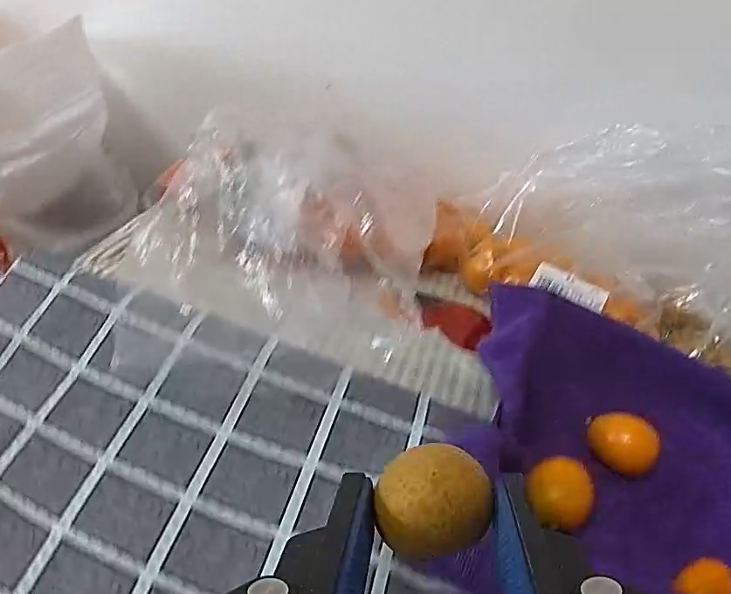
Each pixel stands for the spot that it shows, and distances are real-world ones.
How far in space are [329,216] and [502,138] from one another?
7.69 inches

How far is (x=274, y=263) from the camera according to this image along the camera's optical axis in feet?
1.011

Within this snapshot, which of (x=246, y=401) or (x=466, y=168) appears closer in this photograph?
(x=246, y=401)

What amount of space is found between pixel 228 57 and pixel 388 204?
0.254m

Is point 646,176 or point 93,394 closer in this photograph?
point 93,394

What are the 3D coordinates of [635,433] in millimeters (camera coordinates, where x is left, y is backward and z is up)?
(-142, -251, -71)

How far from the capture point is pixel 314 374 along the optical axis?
27.2 centimetres

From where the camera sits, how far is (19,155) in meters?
0.378

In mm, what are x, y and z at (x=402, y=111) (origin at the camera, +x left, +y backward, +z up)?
(-29, -452, 163)

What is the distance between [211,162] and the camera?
325 mm

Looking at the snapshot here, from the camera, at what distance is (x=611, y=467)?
254 mm

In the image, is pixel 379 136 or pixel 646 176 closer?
pixel 646 176

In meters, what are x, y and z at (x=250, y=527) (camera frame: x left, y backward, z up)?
(0.048, -0.198, -0.091)

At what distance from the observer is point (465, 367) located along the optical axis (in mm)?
321

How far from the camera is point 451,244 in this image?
41.0 centimetres

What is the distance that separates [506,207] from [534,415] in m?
0.184

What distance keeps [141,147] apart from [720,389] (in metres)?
0.585

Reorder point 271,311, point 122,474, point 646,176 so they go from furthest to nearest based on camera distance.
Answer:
point 646,176 > point 271,311 > point 122,474

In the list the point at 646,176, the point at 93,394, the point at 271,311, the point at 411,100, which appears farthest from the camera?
the point at 411,100

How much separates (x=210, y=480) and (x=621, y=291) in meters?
0.316

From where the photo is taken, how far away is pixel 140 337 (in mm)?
262

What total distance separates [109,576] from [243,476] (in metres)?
0.075

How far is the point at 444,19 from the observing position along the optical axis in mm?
406
